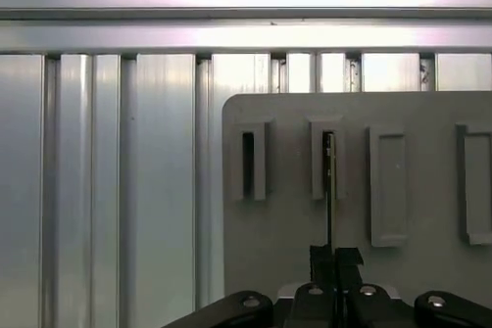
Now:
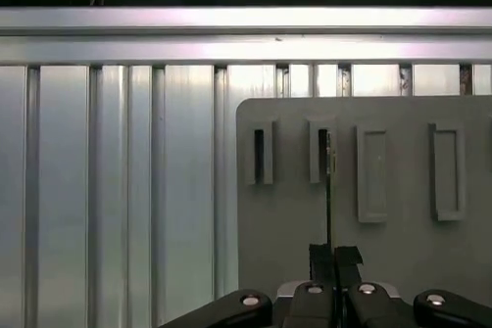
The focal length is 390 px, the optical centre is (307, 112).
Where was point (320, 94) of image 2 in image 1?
[324, 89]
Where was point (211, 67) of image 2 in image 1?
[192, 56]
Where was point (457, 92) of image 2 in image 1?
[489, 87]
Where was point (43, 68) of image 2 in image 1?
out of view
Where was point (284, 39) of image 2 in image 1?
[281, 23]
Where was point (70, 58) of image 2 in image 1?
[22, 45]
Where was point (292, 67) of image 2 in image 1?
[290, 56]
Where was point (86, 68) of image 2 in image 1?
[41, 57]
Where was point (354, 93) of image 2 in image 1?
[365, 88]
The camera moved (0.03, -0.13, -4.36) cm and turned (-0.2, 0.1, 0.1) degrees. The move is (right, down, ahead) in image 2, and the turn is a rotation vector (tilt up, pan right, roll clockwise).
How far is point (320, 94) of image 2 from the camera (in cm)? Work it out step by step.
Same point in image 1: (324, 89)
Lens distortion: small
With the camera's turn undone = (324, 89) rotated by (0.2, -0.1, -0.1) degrees = (323, 88)
Shift in y = 88 − 94 = -6 px, too small to triangulate
Estimated depth ≈ 25.0 cm
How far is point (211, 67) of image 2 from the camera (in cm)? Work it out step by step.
Same point in image 1: (192, 56)
Lens distortion: small
With the camera's turn undone = (192, 56) rotated by (0.2, -0.1, -0.1) degrees = (191, 55)
Shift in x = 191 − 211 = -20 px
Pixels from centre = 191 − 307 = -116 px
Depth = (focal length × move right − pixels from centre × move ahead) / shift = (390 × 0.03 − (-116) × (-4.36)) / (-20) = (11.7 − 505.76) / (-20) = -494.06 / (-20) = 24.7 cm
